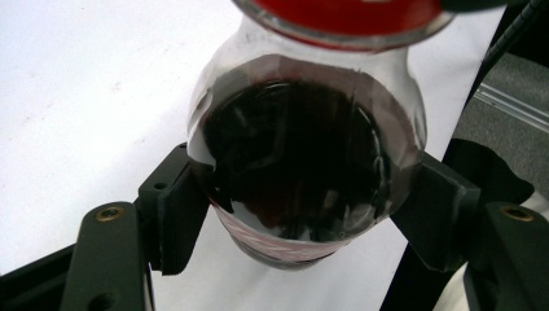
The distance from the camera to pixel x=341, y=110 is 7 cm.
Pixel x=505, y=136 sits 96 cm from the camera.
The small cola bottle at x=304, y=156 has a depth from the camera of 7 cm.
